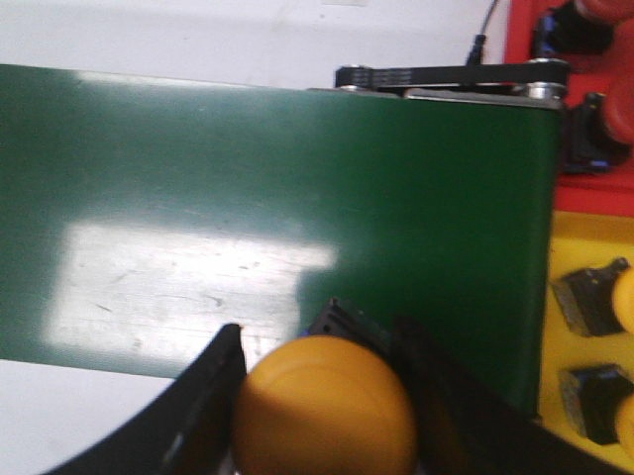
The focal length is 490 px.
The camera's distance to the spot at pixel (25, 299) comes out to 244 millimeters.
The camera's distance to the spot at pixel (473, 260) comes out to 235 millimeters.
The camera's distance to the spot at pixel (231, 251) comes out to 241 millimeters.
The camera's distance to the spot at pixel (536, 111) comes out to 241 millimeters.
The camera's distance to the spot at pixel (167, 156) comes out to 248 millimeters.
